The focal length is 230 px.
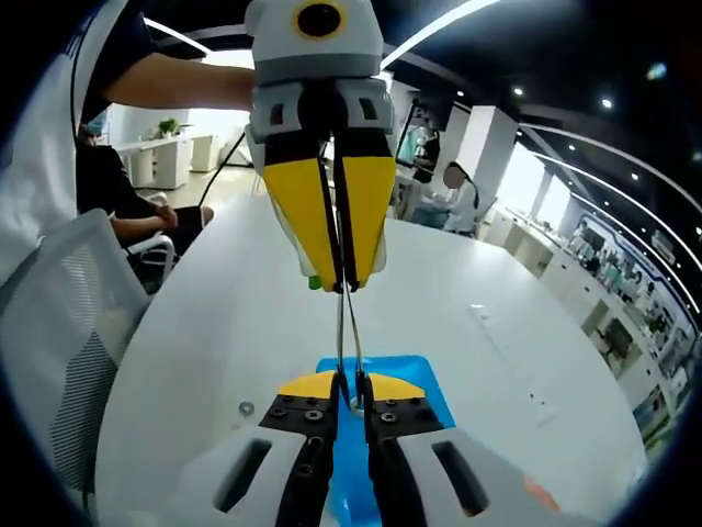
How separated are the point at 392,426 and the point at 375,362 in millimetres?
160

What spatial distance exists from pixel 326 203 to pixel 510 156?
4.638m

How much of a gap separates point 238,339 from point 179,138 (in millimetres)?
3361

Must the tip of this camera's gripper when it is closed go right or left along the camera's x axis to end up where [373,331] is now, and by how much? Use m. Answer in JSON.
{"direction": "right", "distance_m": 0.026}

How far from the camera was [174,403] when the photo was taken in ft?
0.494

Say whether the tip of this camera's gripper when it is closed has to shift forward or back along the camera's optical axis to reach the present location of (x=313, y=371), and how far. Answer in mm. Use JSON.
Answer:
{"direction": "forward", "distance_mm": 119}

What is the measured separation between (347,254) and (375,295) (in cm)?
31.4

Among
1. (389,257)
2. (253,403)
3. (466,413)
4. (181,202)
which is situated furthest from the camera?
(181,202)

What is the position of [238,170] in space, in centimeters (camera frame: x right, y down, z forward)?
(-201.6, -173.3, 348.6)

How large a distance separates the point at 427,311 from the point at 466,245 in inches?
20.57

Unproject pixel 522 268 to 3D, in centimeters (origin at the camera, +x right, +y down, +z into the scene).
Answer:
(73.0, -0.2, 80.5)

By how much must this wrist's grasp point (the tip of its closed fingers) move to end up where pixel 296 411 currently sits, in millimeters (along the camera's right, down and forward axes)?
(-24, -10, -55)

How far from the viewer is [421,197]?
2.379 m

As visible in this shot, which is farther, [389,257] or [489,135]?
[489,135]

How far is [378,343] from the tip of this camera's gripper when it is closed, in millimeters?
189

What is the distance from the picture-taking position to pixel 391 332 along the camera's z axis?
33.1 centimetres

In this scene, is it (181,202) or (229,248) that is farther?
(181,202)

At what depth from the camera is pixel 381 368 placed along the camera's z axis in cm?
22.4

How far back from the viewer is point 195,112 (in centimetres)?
274.6

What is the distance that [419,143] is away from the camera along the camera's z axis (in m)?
1.760

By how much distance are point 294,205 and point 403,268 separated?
44.0 centimetres

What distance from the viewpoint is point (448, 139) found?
3.487 m

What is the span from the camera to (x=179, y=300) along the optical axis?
26.0 cm

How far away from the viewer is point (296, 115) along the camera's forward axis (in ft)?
0.296

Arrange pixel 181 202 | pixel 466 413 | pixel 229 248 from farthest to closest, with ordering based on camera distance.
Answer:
pixel 181 202 → pixel 229 248 → pixel 466 413

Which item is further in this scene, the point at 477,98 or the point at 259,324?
the point at 477,98

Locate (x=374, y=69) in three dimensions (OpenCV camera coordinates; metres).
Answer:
(0.013, -0.119, 0.100)
